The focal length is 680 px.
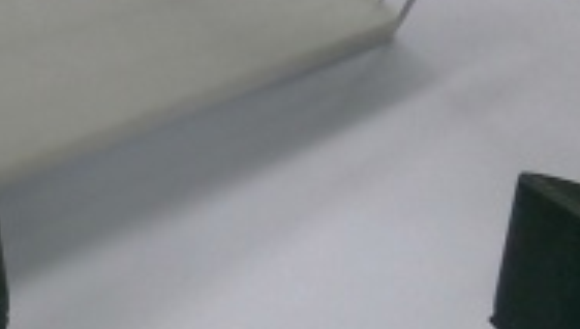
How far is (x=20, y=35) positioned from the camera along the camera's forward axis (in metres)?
0.315

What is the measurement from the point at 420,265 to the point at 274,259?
74mm

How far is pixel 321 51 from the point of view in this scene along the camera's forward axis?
0.393 m

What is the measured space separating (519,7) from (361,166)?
0.253 m

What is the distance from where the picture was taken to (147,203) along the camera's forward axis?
296 millimetres

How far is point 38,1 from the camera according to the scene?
1.100ft

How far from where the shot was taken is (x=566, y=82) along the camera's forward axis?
48.8 cm

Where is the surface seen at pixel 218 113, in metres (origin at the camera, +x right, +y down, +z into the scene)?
(-0.038, -0.026, 0.351)

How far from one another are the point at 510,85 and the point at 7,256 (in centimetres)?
33.9

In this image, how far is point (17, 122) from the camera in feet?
0.916

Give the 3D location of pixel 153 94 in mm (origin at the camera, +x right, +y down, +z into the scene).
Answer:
(-66, -33, 320)

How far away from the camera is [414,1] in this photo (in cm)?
49.3

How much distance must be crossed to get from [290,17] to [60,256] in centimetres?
20.7

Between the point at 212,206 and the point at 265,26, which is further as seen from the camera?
the point at 265,26

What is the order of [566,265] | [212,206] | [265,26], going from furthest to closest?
1. [265,26]
2. [212,206]
3. [566,265]

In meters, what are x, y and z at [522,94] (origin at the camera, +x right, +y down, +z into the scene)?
(0.148, -0.043, 0.460)

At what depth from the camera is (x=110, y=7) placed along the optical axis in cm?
35.2

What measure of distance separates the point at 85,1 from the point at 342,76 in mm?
153

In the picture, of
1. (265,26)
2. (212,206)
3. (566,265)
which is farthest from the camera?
(265,26)

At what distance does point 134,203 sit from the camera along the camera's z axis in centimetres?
29.3

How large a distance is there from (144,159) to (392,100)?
0.163 meters

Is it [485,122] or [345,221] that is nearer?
[345,221]

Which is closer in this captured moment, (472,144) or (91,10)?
(91,10)
